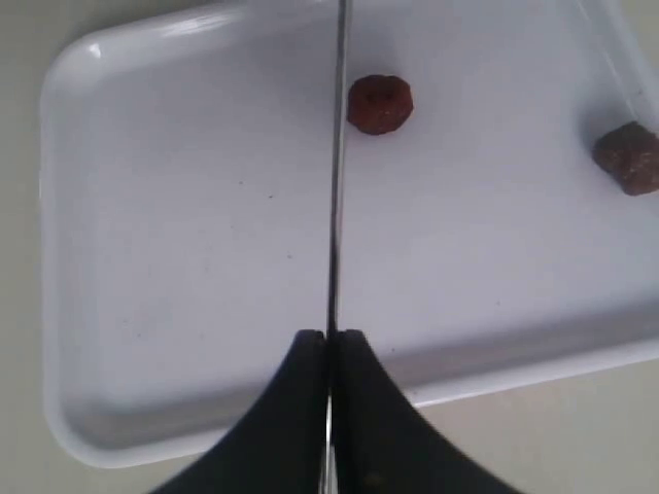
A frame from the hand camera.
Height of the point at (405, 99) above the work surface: 1.9 cm
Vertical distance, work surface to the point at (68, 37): 0.0 cm
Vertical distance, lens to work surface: 19.8 cm
